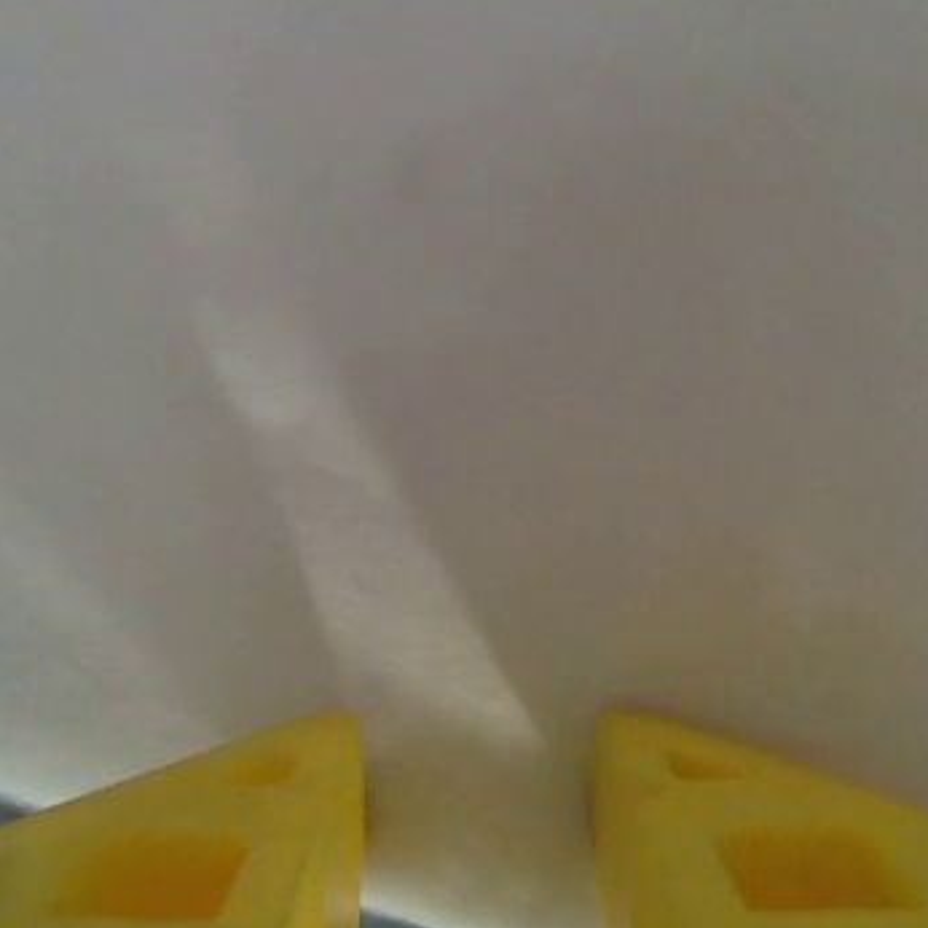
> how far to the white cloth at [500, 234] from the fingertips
approx 4.7cm
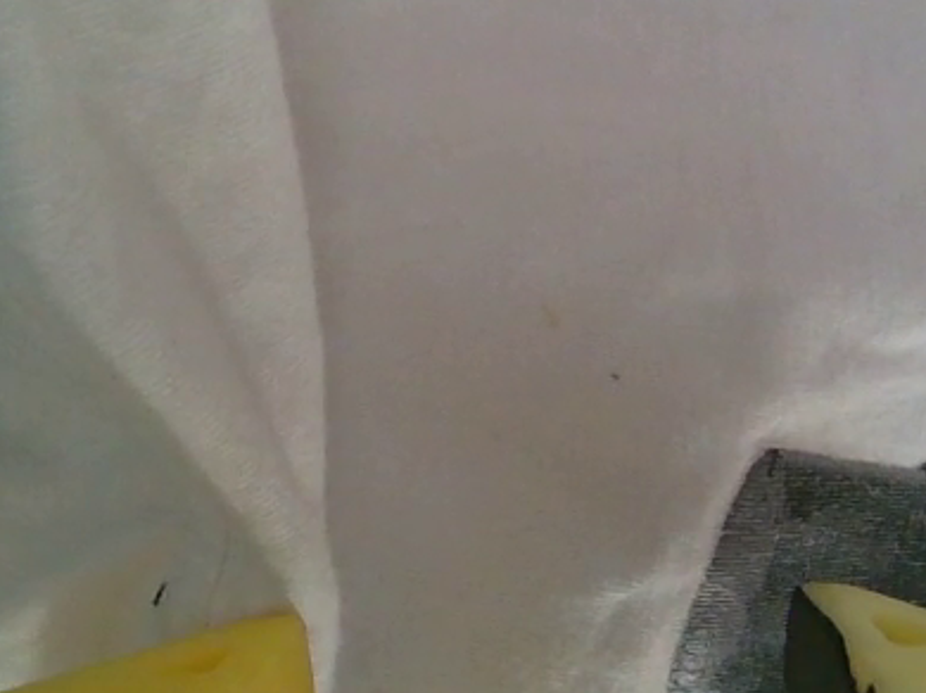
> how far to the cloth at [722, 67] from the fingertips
approx 6.7cm
